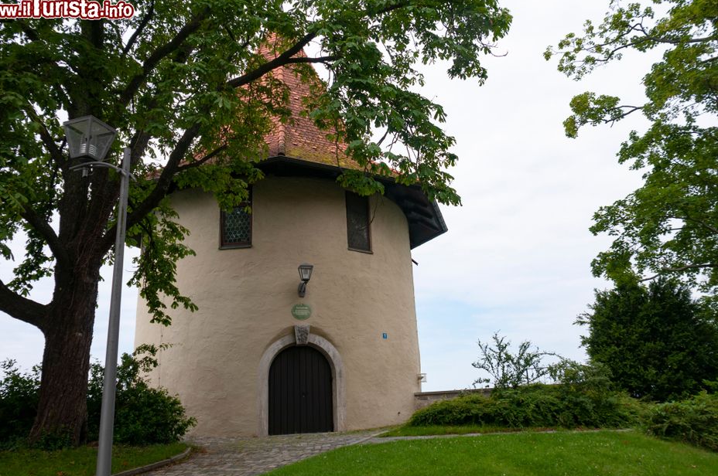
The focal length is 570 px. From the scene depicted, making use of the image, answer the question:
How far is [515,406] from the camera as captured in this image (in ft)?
37.5

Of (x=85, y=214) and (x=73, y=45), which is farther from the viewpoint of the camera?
(x=85, y=214)

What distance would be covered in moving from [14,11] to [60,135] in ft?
8.06

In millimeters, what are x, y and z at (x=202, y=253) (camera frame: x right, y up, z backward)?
(-4176, -401, -15248)

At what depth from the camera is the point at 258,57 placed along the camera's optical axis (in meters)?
11.0

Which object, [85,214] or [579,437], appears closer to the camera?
[579,437]

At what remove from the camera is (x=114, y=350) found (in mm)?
6011

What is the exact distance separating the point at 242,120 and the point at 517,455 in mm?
8456

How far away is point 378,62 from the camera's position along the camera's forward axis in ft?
31.6

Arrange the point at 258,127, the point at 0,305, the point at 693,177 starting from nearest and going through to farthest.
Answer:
the point at 0,305
the point at 258,127
the point at 693,177

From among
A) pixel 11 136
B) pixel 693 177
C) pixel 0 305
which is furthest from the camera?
pixel 693 177

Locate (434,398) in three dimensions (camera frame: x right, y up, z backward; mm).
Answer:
(2027, -4316, -15345)

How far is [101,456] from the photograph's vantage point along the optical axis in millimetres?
5605

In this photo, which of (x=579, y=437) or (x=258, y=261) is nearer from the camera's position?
(x=579, y=437)

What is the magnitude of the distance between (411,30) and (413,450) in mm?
7461

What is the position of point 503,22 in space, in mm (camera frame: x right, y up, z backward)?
(2512, 3753, -9950)

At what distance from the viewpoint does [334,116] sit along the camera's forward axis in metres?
9.09

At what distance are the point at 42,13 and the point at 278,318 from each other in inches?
325

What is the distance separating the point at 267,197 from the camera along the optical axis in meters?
15.2

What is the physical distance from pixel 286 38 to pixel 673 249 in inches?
452

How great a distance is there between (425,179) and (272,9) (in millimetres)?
3880

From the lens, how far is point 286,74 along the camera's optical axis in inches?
687

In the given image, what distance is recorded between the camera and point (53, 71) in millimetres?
9182
